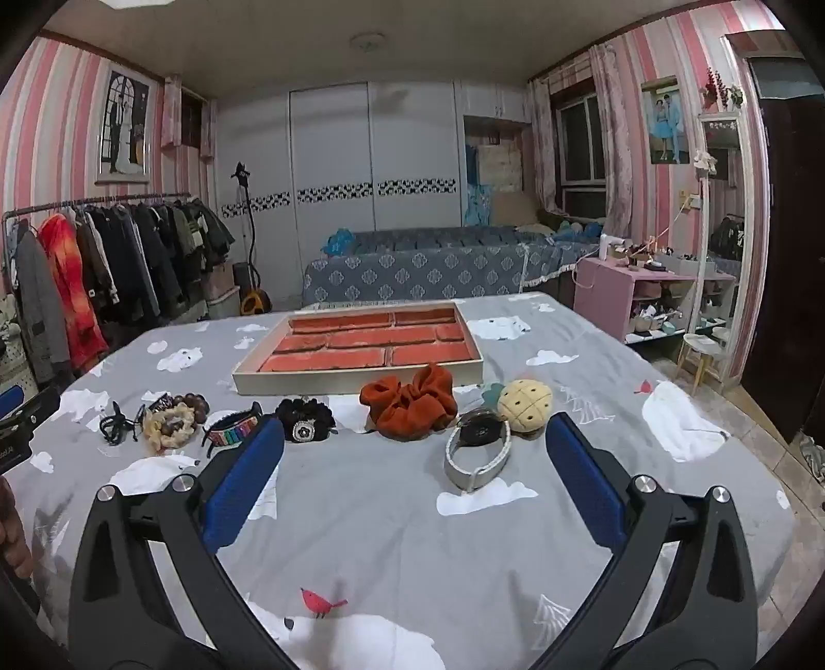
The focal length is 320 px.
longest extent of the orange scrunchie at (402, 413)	8.5 cm
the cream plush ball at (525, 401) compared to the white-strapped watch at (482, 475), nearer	the white-strapped watch
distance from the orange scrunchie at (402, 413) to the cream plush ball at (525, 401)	11.9 cm
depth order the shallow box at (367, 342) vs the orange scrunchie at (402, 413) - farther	the shallow box
